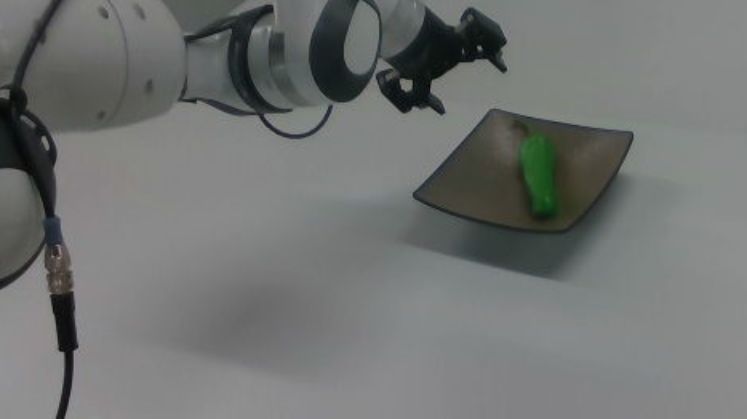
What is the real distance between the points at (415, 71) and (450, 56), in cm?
4.9
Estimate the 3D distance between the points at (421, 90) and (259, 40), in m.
0.257
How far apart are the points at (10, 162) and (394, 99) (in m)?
0.586
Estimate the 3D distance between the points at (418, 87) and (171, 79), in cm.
43.4
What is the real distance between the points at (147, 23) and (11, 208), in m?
0.186
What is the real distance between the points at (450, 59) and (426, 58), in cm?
4.8
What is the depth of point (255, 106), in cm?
94.0
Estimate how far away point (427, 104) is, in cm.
114.8
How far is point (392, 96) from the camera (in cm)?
111.3
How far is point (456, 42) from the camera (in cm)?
107.7
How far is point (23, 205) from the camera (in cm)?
56.6
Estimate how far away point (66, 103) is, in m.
0.650
